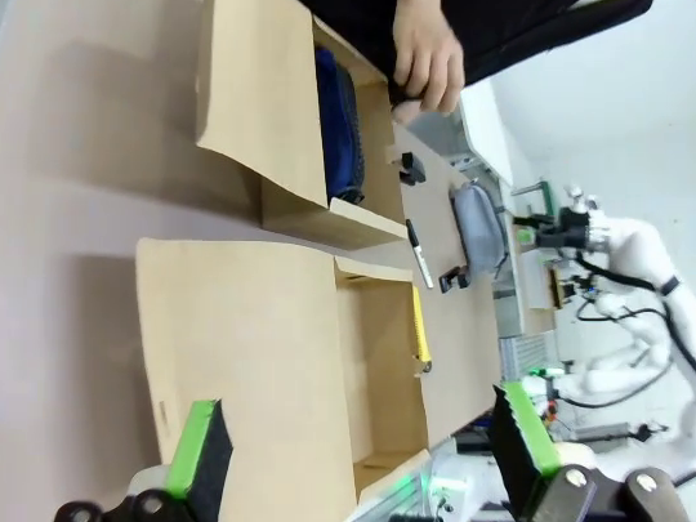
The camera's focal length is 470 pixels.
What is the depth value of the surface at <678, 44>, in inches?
81.3 in
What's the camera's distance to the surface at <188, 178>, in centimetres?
41.7 cm
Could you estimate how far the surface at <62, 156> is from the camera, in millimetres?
308 mm
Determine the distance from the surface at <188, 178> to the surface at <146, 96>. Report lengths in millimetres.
89 mm
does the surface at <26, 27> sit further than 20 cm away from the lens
yes
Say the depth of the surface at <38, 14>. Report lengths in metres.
0.288 m
